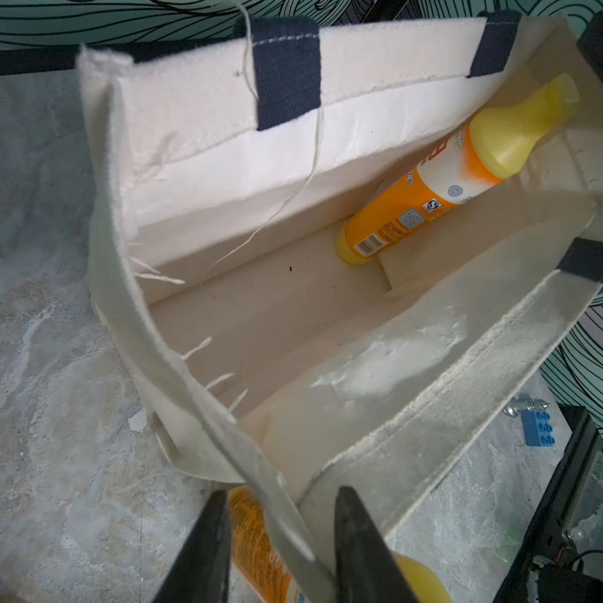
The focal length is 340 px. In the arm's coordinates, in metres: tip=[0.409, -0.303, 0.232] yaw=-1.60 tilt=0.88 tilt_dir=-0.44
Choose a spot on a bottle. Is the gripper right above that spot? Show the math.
Bottle: at (481, 156)
Spot straight below the gripper: (167, 451)
Offset right in the image ≈ 0.184 m
Offset up in the image ≈ 0.199 m
Image right, in the arm's axes = (cos(yaw), sin(yaw)) = (cos(-1.60), sin(-1.60)) = (-0.029, -1.000)
Image up, in the arm's axes = (-sin(yaw), cos(yaw)) = (1.000, -0.029)
Move = offset right × image right + offset up × image up = 0.184 × (-0.029, -1.000) + 0.199 × (1.000, -0.029) = (0.194, -0.190) m
Target = tip + move = (0.409, -0.303) + (0.194, -0.190) = (0.603, -0.493) m
Length of the move = √(0.194² + (-0.190)²) = 0.272 m
Lined up (within 0.02 m)? 0.272 ≥ 0.02, so no
